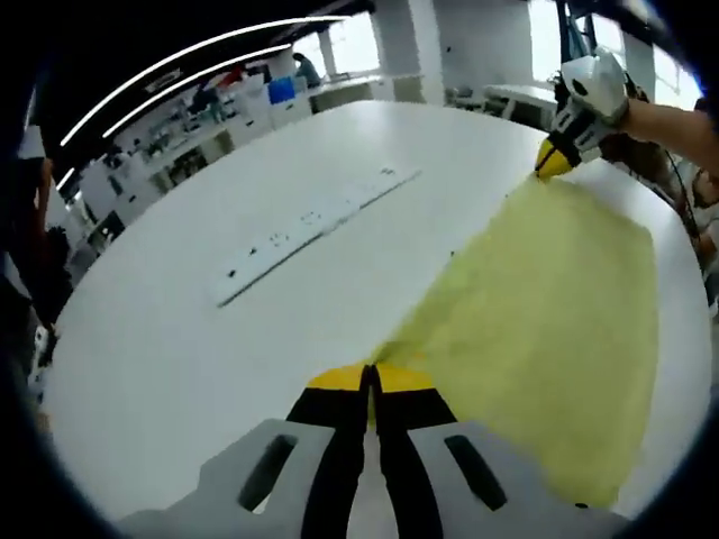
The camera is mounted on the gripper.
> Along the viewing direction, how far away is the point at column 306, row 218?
The camera is separated from the point at column 306, row 218 by 25.7 cm.
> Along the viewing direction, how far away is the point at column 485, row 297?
The camera is separated from the point at column 485, row 297 by 15.1 cm.
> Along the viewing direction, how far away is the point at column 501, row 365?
The camera is separated from the point at column 501, row 365 by 11.6 cm.
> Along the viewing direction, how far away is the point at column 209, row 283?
The camera is separated from the point at column 209, row 283 by 21.0 cm.
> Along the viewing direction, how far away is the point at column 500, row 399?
The camera is separated from the point at column 500, row 399 by 10.4 cm.
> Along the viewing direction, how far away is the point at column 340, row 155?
The camera is separated from the point at column 340, row 155 by 37.6 cm.
